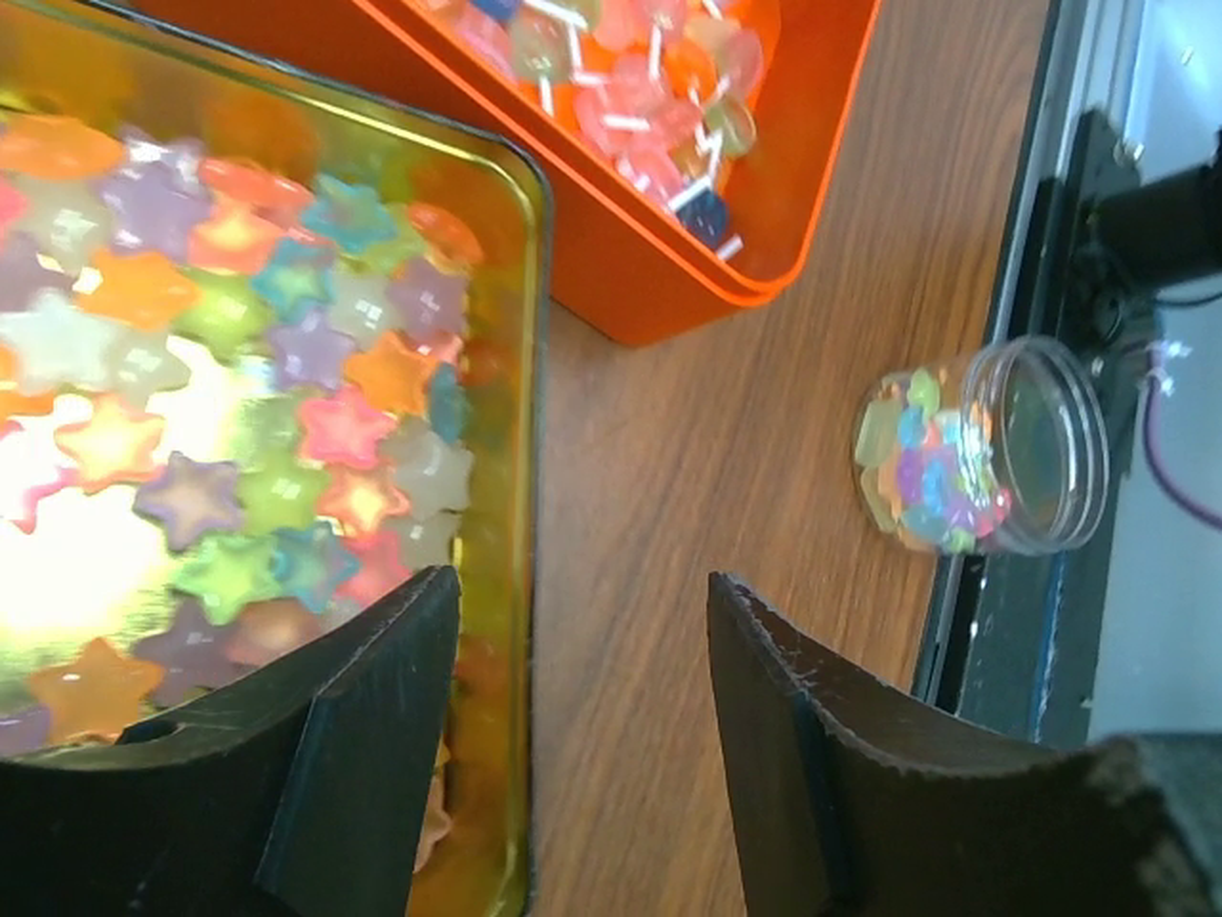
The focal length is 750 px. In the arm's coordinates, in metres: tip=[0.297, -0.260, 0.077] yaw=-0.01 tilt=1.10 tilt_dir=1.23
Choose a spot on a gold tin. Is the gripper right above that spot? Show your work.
Gold tin: pixel (100, 65)
Going straight down, the gripper lands at: (539, 587)
Offset right in the picture ≈ -0.089 m
Offset up in the picture ≈ 0.096 m
Picture right, in the arm's axes = (cos(yaw), sin(yaw)) = (cos(-0.01), sin(-0.01)) = (1.000, -0.010)
Picture up, in the arm's axes = (-sin(yaw), cos(yaw)) = (0.010, 1.000)
Move = offset right × picture right + offset up × picture up = -0.089 × (1.000, -0.010) + 0.096 × (0.010, 1.000) = (-0.088, 0.097) m
Goal = tip + move = (0.297, -0.260) + (-0.088, 0.097) = (0.209, -0.163) m
Distance to move = √((-0.088)² + 0.097²) = 0.131 m
Lined up (within 0.02 m)? 0.131 ≥ 0.02, so no
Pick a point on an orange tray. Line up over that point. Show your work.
Orange tray: pixel (631, 272)
Going straight down, the gripper lands at: (539, 587)
Offset right in the picture ≈ 0.031 m
Offset up in the picture ≈ 0.084 m
Picture right, in the arm's axes = (cos(yaw), sin(yaw)) = (cos(-0.01), sin(-0.01)) = (1.000, -0.010)
Picture up, in the arm's axes = (-sin(yaw), cos(yaw)) = (0.010, 1.000)
Move = offset right × picture right + offset up × picture up = 0.031 × (1.000, -0.010) + 0.084 × (0.010, 1.000) = (0.032, 0.084) m
Goal = tip + move = (0.297, -0.260) + (0.032, 0.084) = (0.329, -0.176) m
Distance to move = √(0.032² + 0.084²) = 0.090 m
Lined up before the move (within 0.02 m)? 0.090 ≥ 0.02, so no
